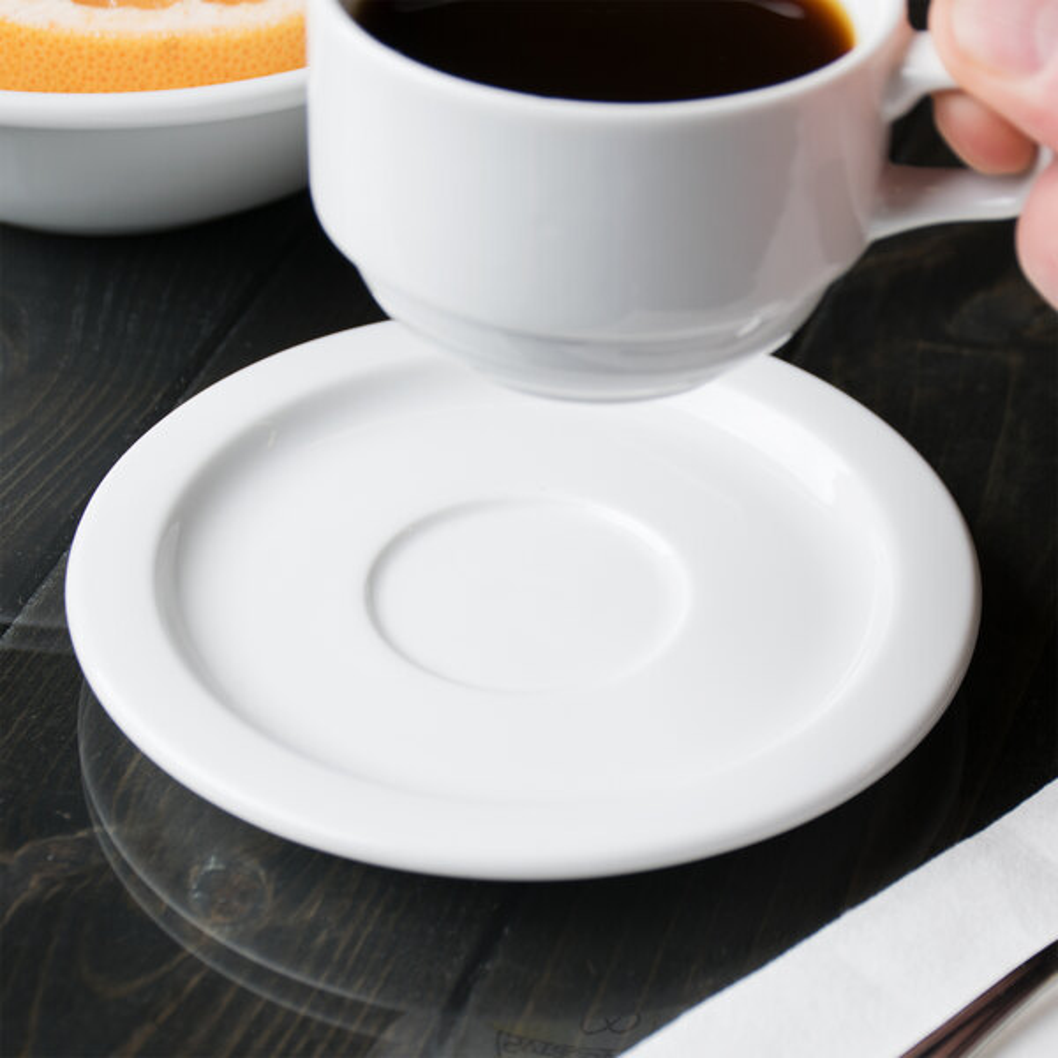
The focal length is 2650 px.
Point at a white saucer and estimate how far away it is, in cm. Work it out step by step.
Position in the image: (519, 612)
Opposite edges: (67, 598), (970, 619)
Apparent size = √((970 − 67)² + (619 − 598)²) = 903 px
True size ≈ 15.0 cm
Depth = focal length × true size ÷ apparent size = 2650 × 15.0 ÷ 903 = 44.0 cm
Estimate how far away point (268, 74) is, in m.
0.518
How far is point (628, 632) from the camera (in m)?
0.439
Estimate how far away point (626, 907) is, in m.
0.402
